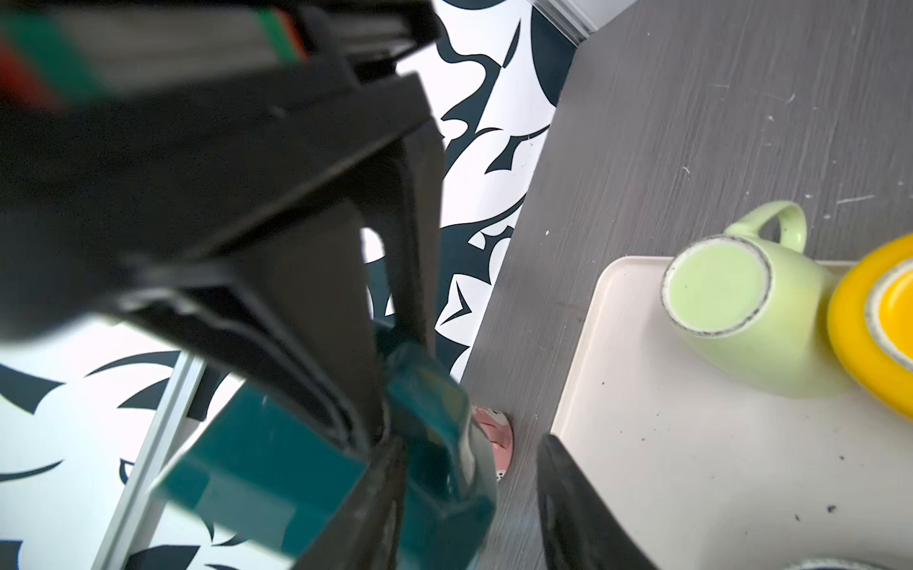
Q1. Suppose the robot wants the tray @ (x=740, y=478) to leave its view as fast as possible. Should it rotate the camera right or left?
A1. left

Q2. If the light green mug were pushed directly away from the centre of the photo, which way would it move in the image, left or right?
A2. right

